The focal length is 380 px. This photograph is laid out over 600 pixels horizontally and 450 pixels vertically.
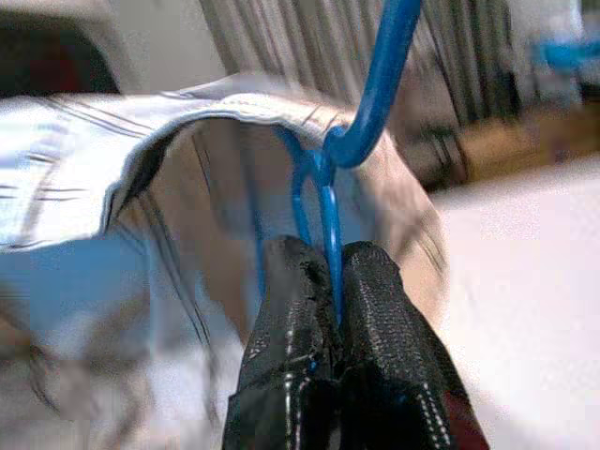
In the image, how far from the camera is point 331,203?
9.3 centimetres

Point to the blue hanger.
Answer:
[371, 104]

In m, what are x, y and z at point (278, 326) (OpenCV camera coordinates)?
(-0.003, 0.018, 0.064)

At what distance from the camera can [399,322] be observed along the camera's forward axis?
65mm

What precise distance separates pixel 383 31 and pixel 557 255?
472 mm

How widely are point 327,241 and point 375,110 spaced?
32 millimetres

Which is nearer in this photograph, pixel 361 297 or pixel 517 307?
pixel 361 297

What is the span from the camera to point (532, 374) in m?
0.31

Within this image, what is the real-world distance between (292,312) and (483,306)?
0.40 metres

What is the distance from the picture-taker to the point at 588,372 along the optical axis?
29.7 centimetres

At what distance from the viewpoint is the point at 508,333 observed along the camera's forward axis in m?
0.36

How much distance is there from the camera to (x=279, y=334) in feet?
0.20

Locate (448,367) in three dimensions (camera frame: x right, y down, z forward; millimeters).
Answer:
(25, 24, 62)

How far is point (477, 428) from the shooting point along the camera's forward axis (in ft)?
0.19

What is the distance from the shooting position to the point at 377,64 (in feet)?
0.22

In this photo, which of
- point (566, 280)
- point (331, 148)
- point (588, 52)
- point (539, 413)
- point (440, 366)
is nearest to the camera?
point (440, 366)

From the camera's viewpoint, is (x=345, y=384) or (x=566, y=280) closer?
(x=345, y=384)
